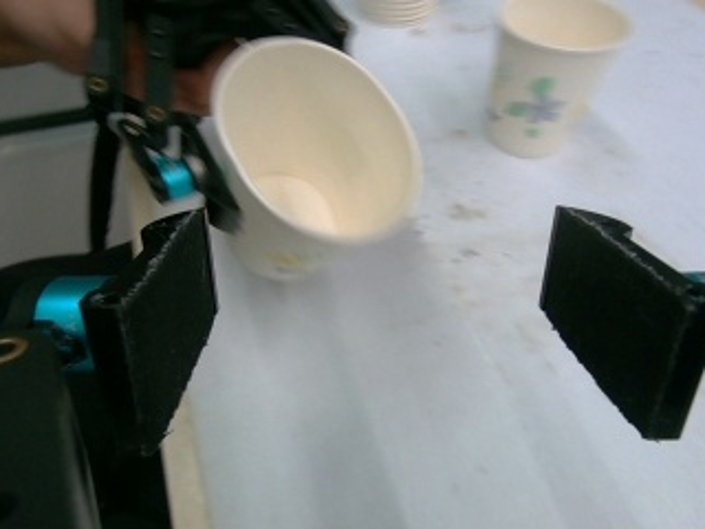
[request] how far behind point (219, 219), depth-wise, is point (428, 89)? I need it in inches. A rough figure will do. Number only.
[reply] 7
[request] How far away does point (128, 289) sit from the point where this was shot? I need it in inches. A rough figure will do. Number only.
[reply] 3
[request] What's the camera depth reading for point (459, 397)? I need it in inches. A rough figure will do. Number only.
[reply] 9
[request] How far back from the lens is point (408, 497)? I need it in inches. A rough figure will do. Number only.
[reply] 8
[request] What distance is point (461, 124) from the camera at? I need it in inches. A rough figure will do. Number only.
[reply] 13
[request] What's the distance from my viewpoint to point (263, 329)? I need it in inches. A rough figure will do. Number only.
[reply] 9
